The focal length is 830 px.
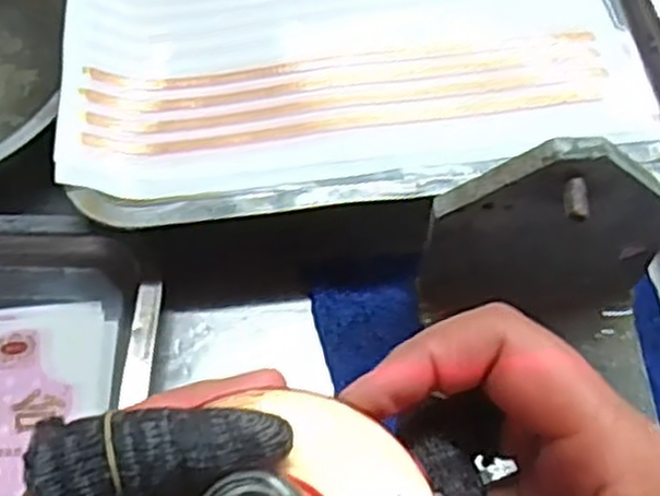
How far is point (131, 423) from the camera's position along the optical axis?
0.597 ft

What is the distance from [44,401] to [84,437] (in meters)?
0.217

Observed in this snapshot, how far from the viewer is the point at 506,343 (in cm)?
20.2

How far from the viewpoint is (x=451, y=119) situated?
400 millimetres

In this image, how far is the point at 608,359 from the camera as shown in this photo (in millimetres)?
381

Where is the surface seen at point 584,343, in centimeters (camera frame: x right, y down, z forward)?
(11.8, 4.4, 38.7)

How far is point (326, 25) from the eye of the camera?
43.5 centimetres

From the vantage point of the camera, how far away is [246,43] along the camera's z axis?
16.84 inches

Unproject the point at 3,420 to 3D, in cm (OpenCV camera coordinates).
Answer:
(-14.7, 7.7, 37.8)

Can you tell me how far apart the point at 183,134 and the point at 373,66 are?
0.103 meters

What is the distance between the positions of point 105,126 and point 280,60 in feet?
0.319

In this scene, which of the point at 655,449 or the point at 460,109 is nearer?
the point at 655,449

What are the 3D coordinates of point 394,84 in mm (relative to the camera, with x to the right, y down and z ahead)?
(32, -82, 414)

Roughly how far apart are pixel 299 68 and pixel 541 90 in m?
0.122

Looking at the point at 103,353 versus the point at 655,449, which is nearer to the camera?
the point at 655,449

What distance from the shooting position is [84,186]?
367 millimetres

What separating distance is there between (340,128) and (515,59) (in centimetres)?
9.8

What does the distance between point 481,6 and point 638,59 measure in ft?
0.283

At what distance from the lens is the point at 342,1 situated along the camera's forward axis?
0.441 metres

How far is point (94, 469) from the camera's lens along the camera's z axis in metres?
0.177
